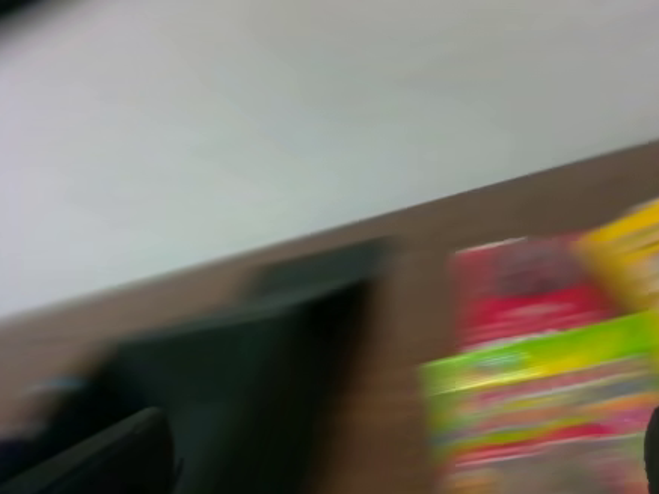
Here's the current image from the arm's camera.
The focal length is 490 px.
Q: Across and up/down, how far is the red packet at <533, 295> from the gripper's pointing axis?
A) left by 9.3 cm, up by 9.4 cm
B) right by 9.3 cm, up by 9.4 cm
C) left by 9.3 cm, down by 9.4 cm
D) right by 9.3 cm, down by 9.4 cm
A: D
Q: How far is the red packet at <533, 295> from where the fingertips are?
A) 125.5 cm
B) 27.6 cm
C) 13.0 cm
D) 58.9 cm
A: B
